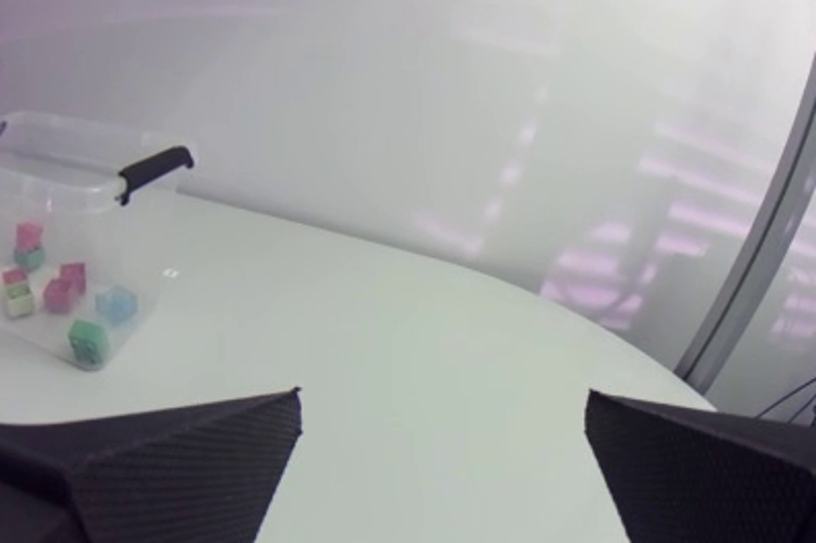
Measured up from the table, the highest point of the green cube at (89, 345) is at 46 millimetres.
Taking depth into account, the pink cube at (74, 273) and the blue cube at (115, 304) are 71 millimetres apart.
